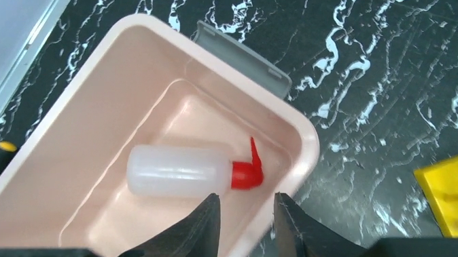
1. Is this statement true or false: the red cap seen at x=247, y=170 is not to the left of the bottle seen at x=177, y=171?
true
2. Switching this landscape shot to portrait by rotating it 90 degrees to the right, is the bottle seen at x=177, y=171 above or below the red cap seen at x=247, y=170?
above
